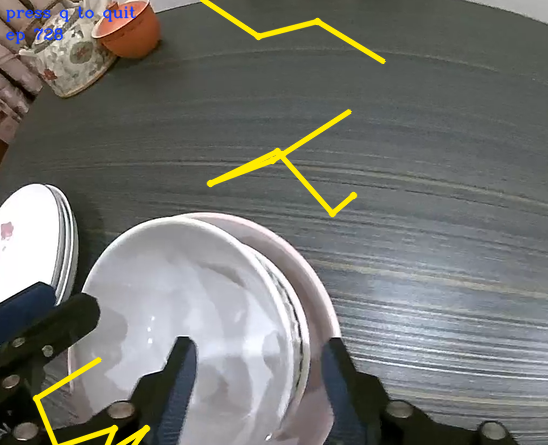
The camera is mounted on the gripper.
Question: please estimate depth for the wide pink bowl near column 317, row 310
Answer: Around 13.2 cm.

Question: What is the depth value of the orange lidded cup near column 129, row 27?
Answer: Around 32.8 cm.

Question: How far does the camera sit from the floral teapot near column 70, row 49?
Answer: Around 34.0 cm.

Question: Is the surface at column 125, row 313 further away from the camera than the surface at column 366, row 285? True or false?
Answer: False.

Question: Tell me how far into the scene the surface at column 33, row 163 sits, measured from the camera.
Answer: Around 36.3 cm.

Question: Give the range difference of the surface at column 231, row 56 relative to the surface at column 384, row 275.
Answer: Around 12.6 cm.

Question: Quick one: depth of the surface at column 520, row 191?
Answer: Around 21.1 cm.

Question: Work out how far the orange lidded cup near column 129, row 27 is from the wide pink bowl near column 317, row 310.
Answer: Around 38.7 cm.

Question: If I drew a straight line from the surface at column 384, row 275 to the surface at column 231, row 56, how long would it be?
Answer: Around 28.0 cm.

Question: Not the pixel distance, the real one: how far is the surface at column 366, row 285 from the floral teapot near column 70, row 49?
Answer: Around 44.7 cm.

